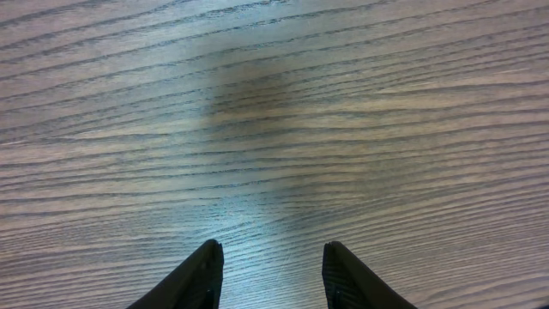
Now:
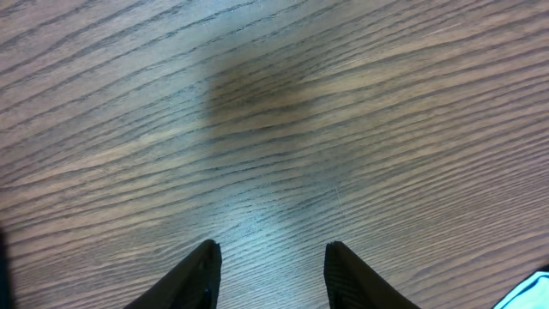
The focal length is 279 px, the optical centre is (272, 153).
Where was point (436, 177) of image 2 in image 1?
[472, 205]
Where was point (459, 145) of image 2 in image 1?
[499, 179]
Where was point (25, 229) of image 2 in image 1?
[70, 187]
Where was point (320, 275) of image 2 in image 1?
hidden
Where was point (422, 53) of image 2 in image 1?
[489, 89]
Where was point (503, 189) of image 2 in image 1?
[527, 227]
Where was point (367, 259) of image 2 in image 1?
[392, 274]
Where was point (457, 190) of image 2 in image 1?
[487, 221]
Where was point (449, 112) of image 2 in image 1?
[498, 147]
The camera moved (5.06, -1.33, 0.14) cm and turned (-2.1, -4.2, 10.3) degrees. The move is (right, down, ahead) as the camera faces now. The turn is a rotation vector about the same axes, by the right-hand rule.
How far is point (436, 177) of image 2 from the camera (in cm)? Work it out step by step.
In image 1: (472, 205)
Lens distortion: small
Without the rotation = (472, 205) rotated by (2.1, 4.2, -10.3) degrees = (509, 157)
Shift in x = 509 − 436 = 73 px
Pixels from centre = 509 − 272 = 237 px
Depth = (focal length × move right − pixels from centre × move ahead) ÷ shift = (279 × 5.06 − 237 × 0.14) ÷ 73 = (1411.74 − 33.18) ÷ 73 = 1378.56 ÷ 73 = 18.9 cm
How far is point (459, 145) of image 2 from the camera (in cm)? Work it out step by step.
In image 1: (499, 179)
Lens distortion: small
Without the rotation = (499, 179) rotated by (2.1, 4.2, -10.3) degrees = (535, 125)
Shift in x = 535 − 459 = 76 px
Pixels from centre = 535 − 272 = 263 px
Depth = (focal length × move right − pixels from centre × move ahead) ÷ shift = (279 × 5.06 − 263 × 0.14) ÷ 76 = (1411.74 − 36.82) ÷ 76 = 1374.92 ÷ 76 = 18.1 cm
